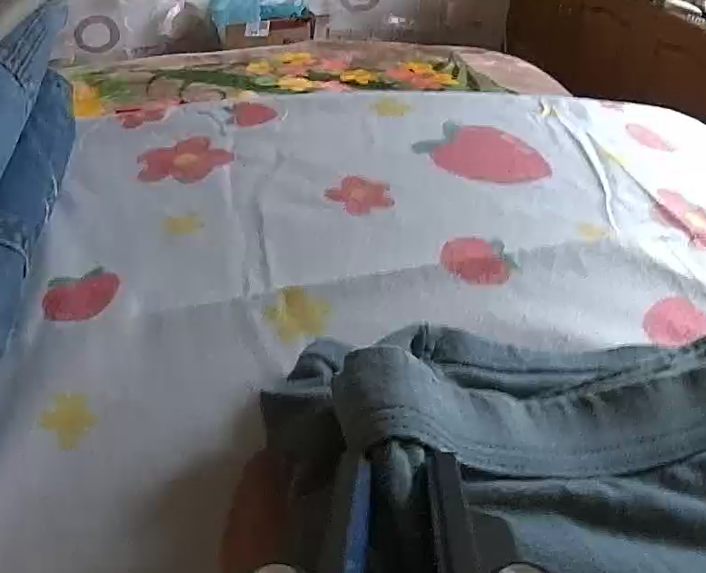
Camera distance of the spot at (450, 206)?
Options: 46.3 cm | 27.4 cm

27.4 cm

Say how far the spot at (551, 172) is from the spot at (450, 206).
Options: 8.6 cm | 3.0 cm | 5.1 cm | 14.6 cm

8.6 cm

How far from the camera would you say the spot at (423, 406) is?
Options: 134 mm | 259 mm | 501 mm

134 mm

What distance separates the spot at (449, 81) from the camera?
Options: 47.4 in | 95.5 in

47.4 in

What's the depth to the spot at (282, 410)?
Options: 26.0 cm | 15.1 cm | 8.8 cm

15.1 cm

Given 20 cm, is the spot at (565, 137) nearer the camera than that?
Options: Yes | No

No

